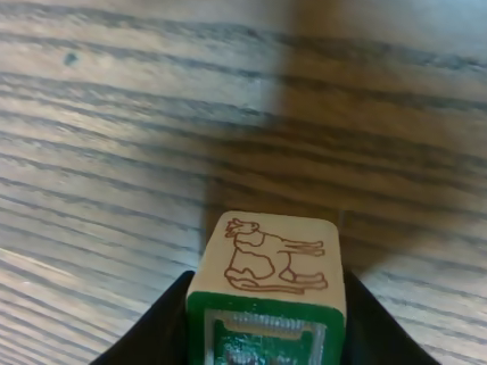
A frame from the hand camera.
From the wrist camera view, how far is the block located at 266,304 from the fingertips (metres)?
Roughly 0.026 metres.
